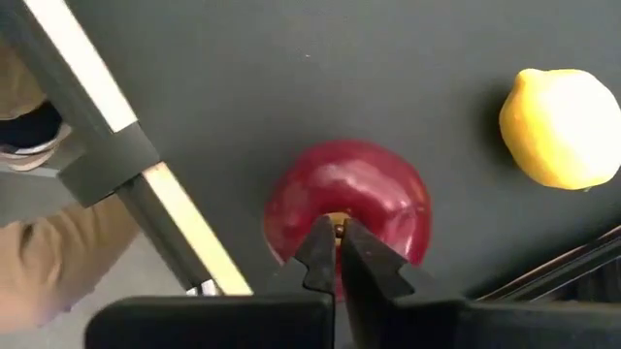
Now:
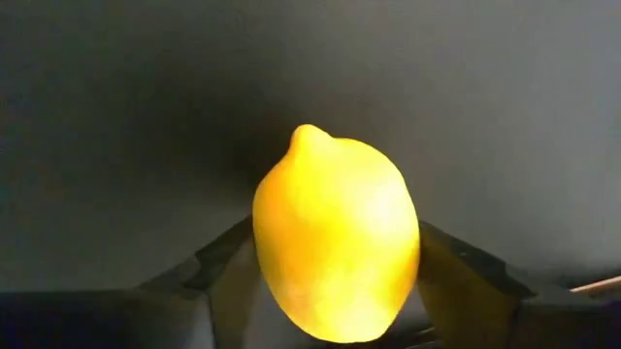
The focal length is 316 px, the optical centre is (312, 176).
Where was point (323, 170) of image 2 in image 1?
[547, 79]
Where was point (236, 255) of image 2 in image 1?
on the gripper
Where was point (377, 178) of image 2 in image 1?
[579, 75]
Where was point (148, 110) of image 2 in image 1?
[423, 92]
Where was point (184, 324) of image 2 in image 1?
on the gripper
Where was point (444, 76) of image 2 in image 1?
[580, 27]
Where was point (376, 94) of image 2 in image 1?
[542, 49]
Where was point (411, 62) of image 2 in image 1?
[558, 25]
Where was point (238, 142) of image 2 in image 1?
[470, 99]
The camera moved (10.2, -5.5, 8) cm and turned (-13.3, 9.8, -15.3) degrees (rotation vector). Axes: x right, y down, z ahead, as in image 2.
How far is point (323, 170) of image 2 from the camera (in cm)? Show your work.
In image 1: (547, 79)
Lens distortion: small
With the camera's turn undone = (547, 79) rotated by (13.3, -9.8, 15.3) degrees = (511, 68)
Disparity in x = 511 − 323 = 188 px
Pixels from centre = 511 − 312 = 199 px
Depth = (focal length × move right − pixels from centre × move ahead) ÷ disparity = (316 × 10.2 − 199 × 8) ÷ 188 = (3223.2 − 1592) ÷ 188 = 1631.2 ÷ 188 = 8.7 cm
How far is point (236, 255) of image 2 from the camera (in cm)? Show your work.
In image 1: it moves with the camera, so can't triangulate
Depth by eye ≈ 7.5 cm
